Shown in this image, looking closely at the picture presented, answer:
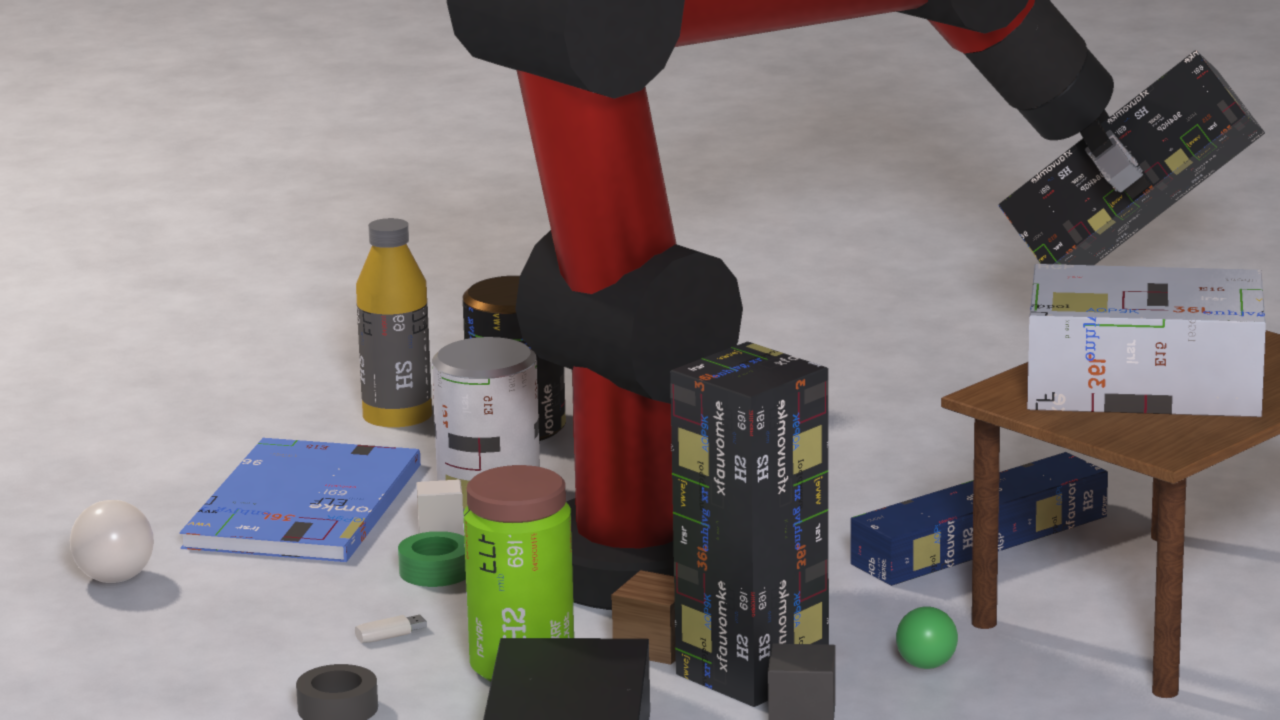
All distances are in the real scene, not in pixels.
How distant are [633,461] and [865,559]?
0.18 m

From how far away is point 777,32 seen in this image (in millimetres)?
3699

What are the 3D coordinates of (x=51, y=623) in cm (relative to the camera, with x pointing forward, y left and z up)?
(238.9, 39.3, -17.6)

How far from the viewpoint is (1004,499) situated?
2461 millimetres

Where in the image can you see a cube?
(647, 613)

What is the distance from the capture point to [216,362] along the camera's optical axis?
2.84m

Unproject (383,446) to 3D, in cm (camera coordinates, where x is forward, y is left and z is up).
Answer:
(263.5, 18.9, -6.4)

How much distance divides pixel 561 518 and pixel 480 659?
0.356ft

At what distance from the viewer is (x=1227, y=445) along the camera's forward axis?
221.1cm

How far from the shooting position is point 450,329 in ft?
9.51

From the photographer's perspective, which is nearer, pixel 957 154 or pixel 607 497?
pixel 607 497

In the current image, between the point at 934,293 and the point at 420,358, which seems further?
the point at 934,293

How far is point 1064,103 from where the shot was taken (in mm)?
2633

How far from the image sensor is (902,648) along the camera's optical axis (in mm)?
2285

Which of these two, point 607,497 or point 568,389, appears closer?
point 607,497

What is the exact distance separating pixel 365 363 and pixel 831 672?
2.026 feet

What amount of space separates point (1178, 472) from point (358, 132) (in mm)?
1395

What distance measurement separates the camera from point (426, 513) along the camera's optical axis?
98.07 inches
